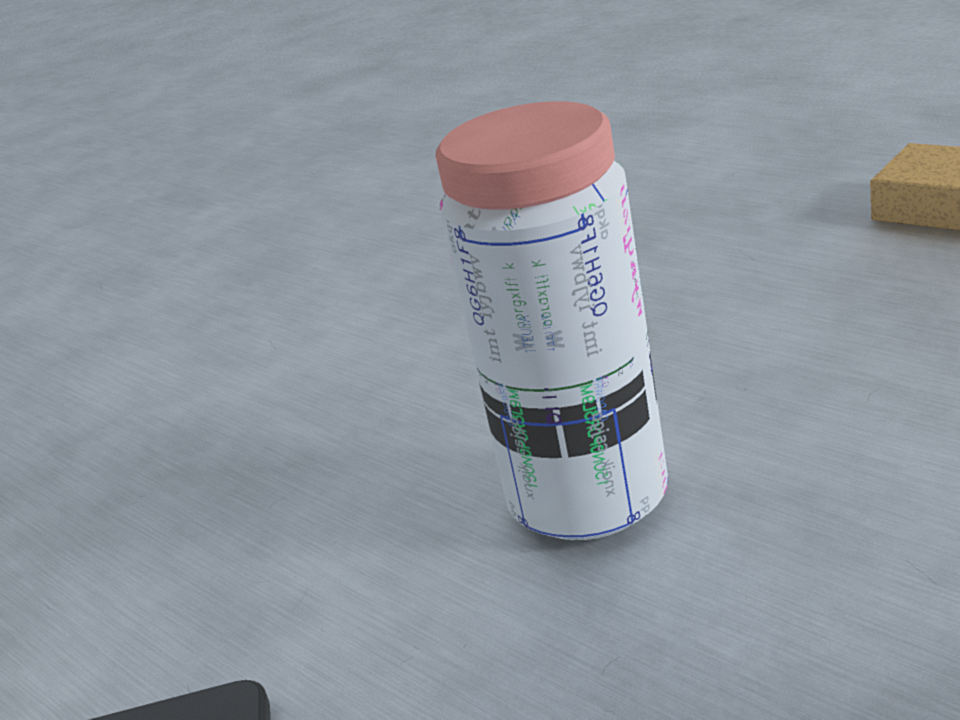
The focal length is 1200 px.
the jar at (555,315) distance from lens	0.381 metres
pixel (430,419) vs pixel (635,190) farther	pixel (635,190)
which nearer pixel (896,241) vs pixel (525,407)	pixel (525,407)
proximity winner pixel (313,436) vs pixel (905,152)	pixel (313,436)
true distance the jar at (555,315) to pixel (635,190)	0.333 metres
measured depth of pixel (579,487)	0.415 metres
